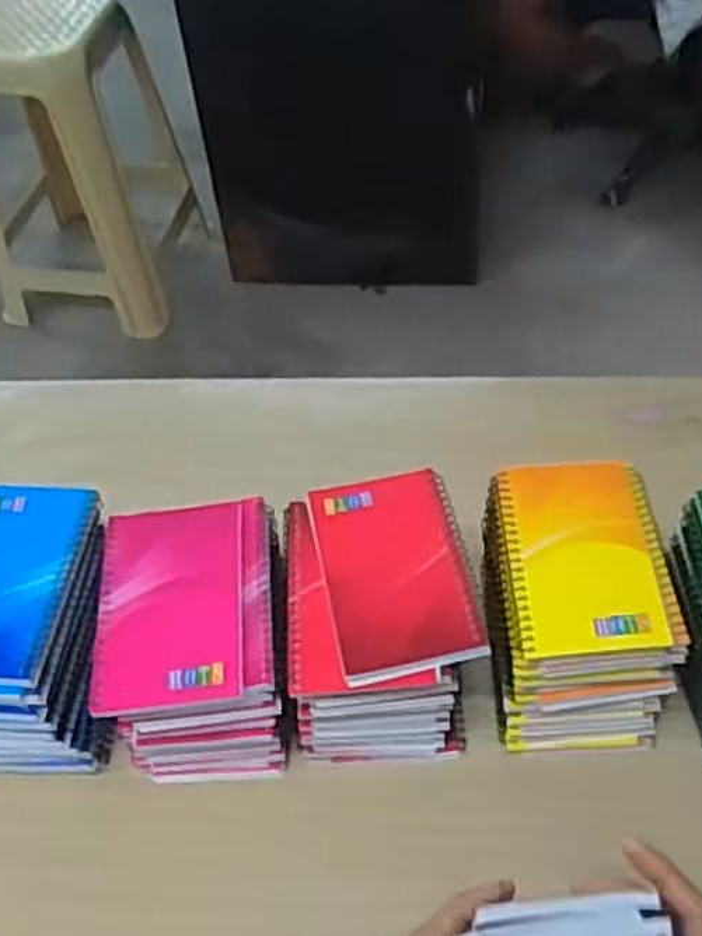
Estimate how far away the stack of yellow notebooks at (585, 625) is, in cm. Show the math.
Edge pixels: (585, 461), (585, 750)
True size ≈ 17.5 cm
Apparent size = 750 − 461 = 289 px
Focal length ≈ 960 px
Distance = focal length × true size ÷ apparent size = 960 × 17.5 ÷ 289 = 58.1 cm
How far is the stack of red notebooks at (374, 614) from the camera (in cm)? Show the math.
Edge pixels: (387, 476), (387, 759)
True size ≈ 17.1 cm
Apparent size = 759 − 476 = 283 px
Distance = focal length × true size ÷ apparent size = 960 × 17.1 ÷ 283 = 58.0 cm
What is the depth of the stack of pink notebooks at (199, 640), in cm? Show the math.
Edge pixels: (187, 506), (187, 781)
True size ≈ 16.6 cm
Apparent size = 781 − 506 = 275 px
Distance = focal length × true size ÷ apparent size = 960 × 16.6 ÷ 275 = 57.9 cm
